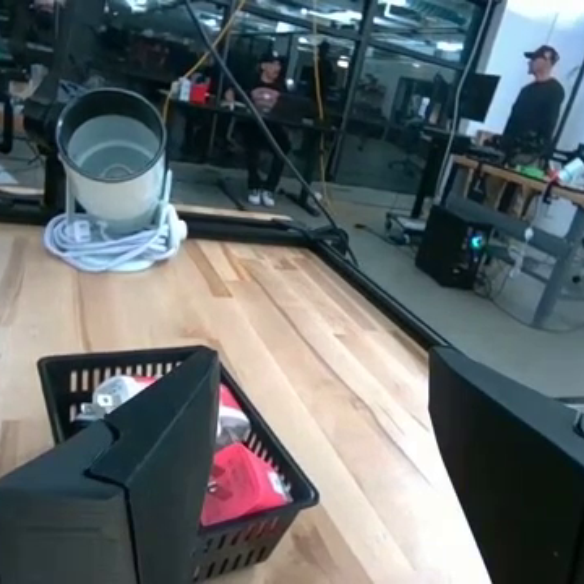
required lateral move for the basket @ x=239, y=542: Left.
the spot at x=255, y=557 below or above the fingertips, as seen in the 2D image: Below.
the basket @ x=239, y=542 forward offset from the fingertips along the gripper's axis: 9.9 centimetres.
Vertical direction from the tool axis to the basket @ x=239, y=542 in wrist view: Down.
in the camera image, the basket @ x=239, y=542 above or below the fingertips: Below.
